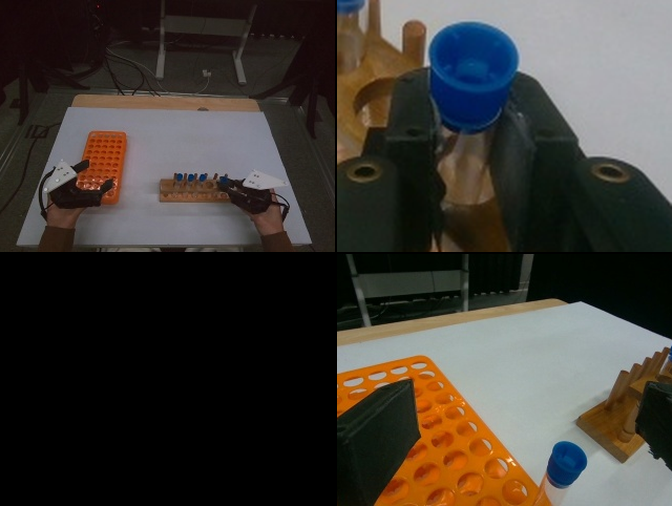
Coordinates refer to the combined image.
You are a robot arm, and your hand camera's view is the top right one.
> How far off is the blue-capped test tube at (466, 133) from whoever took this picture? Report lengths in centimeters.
8.4 cm
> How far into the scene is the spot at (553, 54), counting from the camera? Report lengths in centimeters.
27.9 cm
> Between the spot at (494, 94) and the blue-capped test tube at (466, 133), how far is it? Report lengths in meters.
0.013 m
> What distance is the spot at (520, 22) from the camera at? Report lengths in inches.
11.6 in
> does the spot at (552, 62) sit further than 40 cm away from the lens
No
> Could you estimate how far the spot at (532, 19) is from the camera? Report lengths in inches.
11.8 in
